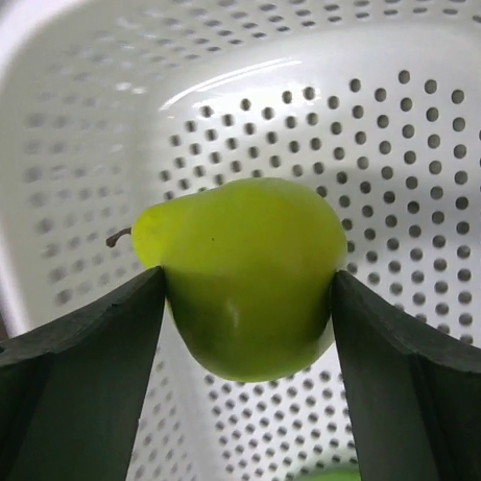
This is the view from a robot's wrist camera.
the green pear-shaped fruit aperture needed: 6.6 cm.
